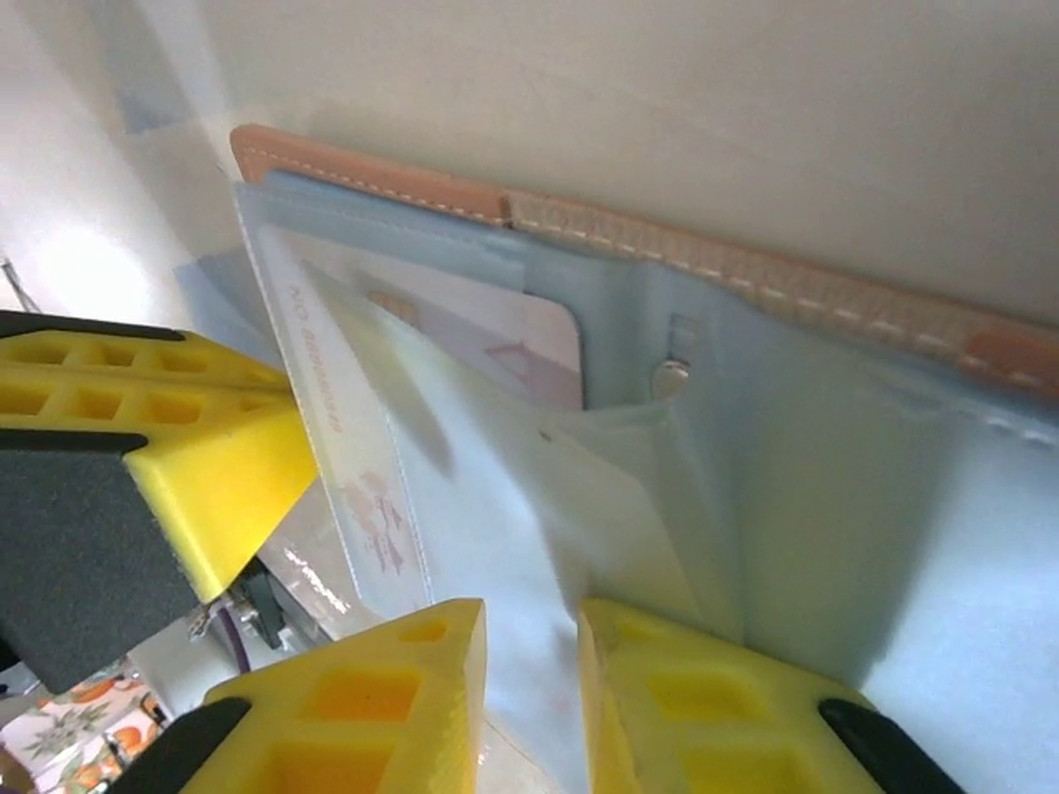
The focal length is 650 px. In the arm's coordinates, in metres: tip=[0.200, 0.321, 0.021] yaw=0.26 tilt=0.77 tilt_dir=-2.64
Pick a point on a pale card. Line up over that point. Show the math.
Pale card: at (497, 331)
Spot straight below the gripper: (550, 615)
Offset right in the image ≈ -0.009 m
Offset up in the image ≈ 0.046 m
Image right, in the arm's axes = (cos(yaw), sin(yaw)) = (cos(0.26), sin(0.26)) = (0.966, 0.257)
Image up, in the arm's axes = (-sin(yaw), cos(yaw)) = (-0.257, 0.966)
Move = offset right · image right + offset up · image up = -0.009 · (0.966, 0.257) + 0.046 · (-0.257, 0.966) = (-0.021, 0.042) m
Goal = tip + move = (0.200, 0.321) + (-0.021, 0.042) = (0.179, 0.363) m
Length of the move = √((-0.021)² + 0.042²) = 0.047 m
Lined up to begin with (within 0.02 m)? 0.047 ≥ 0.02, so no
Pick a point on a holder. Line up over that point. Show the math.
Holder: at (795, 430)
Spot straight below the gripper: (550, 615)
Offset right in the image ≈ 0.024 m
Offset up in the image ≈ 0.047 m
Image right, in the arm's axes = (cos(yaw), sin(yaw)) = (cos(0.26), sin(0.26)) = (0.966, 0.257)
Image up, in the arm's axes = (-sin(yaw), cos(yaw)) = (-0.257, 0.966)
Move = offset right · image right + offset up · image up = 0.024 · (0.966, 0.257) + 0.047 · (-0.257, 0.966) = (0.011, 0.052) m
Goal = tip + move = (0.200, 0.321) + (0.011, 0.052) = (0.211, 0.373) m
Length of the move = √(0.011² + 0.052²) = 0.053 m
Lined up to begin with (within 0.02 m)? 0.053 ≥ 0.02, so no
